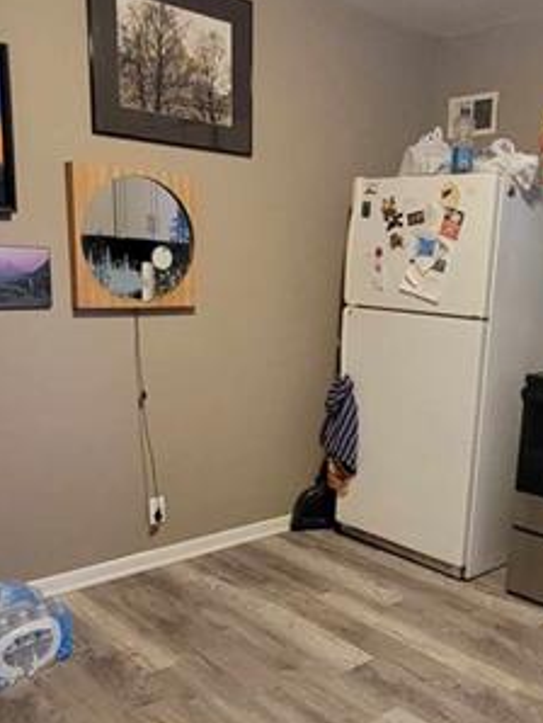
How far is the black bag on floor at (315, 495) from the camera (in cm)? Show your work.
Endpoints: (324, 462), (321, 530)
Actual span ~ 32.8 cm
Span in the image = sqrt((324 - 321)**2 + (530 - 462)**2) = 68 px
Focal length ~ 760 px
Distance from the camera = focal length * actual span / span in the image = 760 * 32.8 / 68 = 366.6 cm
